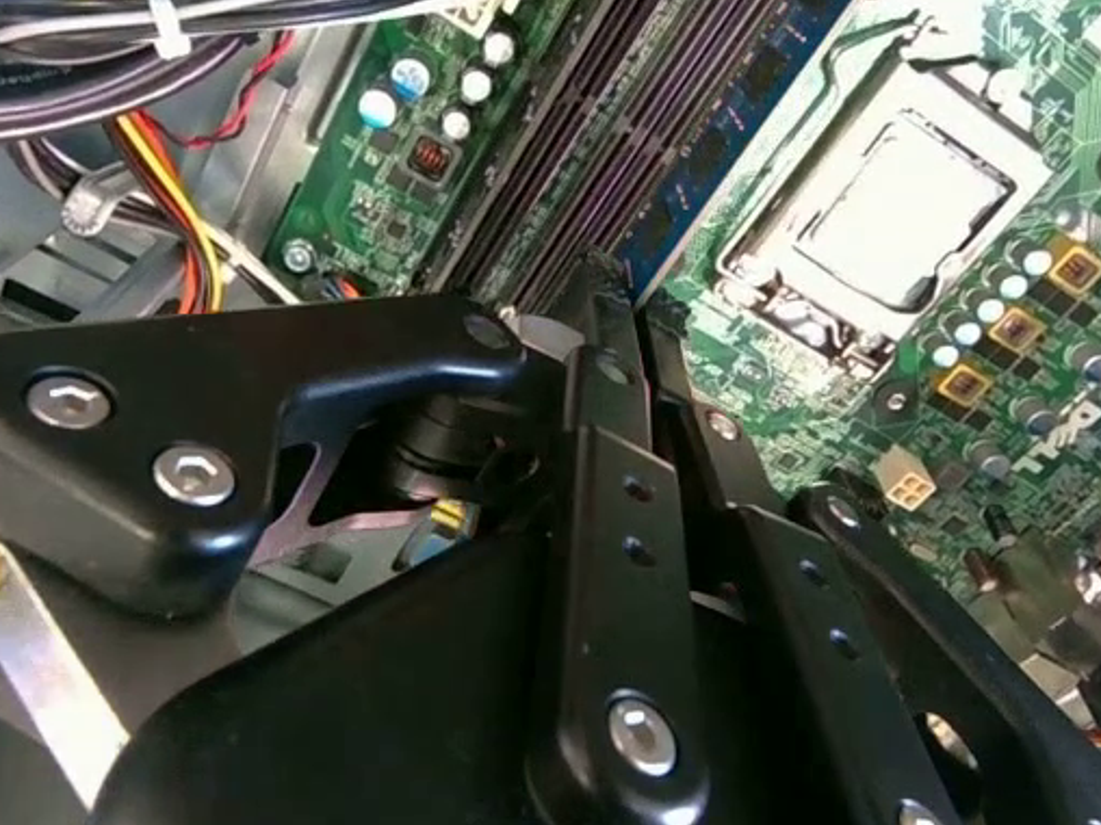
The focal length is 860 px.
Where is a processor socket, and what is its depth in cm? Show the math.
Position in the image: (911, 182)
Edge pixels: (789, 334), (980, 99)
Apparent size = √((980 − 789)² + (334 − 99)²) = 303 px
Physical size ≈ 6.5 cm
Depth = focal length × physical size ÷ apparent size = 860 × 6.5 ÷ 303 = 18.4 cm
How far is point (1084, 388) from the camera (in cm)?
21.7
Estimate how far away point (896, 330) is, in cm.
20.3
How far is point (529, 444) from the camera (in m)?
0.110
